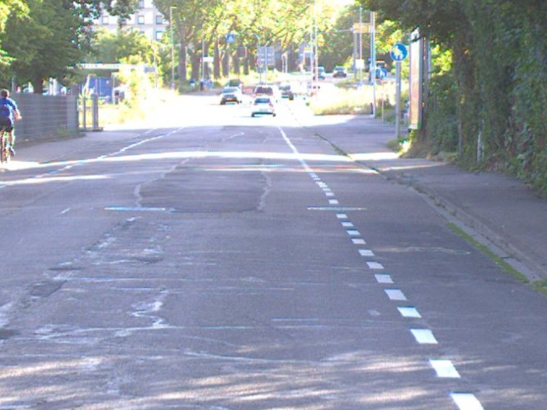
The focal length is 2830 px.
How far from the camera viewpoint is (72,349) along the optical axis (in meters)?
16.4

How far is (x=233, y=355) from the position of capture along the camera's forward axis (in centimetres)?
1605

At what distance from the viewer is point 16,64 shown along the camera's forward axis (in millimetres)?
79142

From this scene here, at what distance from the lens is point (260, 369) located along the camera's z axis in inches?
602

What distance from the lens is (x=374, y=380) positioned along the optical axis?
14.6 metres

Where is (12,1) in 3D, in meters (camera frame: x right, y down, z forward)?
(-6.06, -4.71, 65.71)

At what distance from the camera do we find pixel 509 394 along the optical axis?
14.2 meters

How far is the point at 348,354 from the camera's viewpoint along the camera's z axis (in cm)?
1610

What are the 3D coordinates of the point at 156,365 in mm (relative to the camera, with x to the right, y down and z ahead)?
(-638, 872, 15457)

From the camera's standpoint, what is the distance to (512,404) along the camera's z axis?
13803mm

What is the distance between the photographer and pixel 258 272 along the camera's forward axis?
2325 cm

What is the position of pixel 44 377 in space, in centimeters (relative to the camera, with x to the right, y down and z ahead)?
(-119, 90, 1480)
